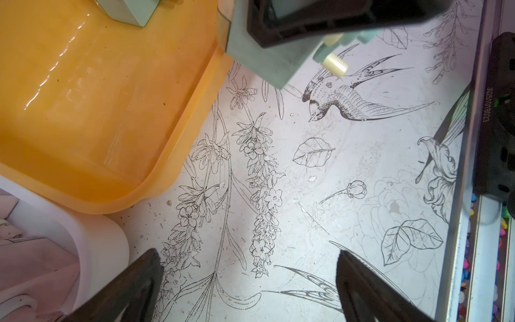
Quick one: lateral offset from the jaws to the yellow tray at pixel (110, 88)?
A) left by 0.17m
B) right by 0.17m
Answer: A)
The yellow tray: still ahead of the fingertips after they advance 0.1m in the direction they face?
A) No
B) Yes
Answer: B)
